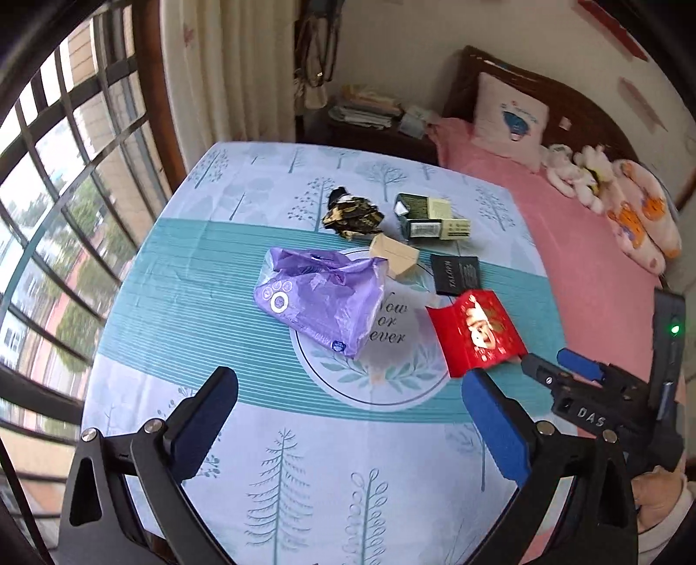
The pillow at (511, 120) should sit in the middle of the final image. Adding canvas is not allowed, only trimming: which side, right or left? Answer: left
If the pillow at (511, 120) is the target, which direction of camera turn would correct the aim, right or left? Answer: right
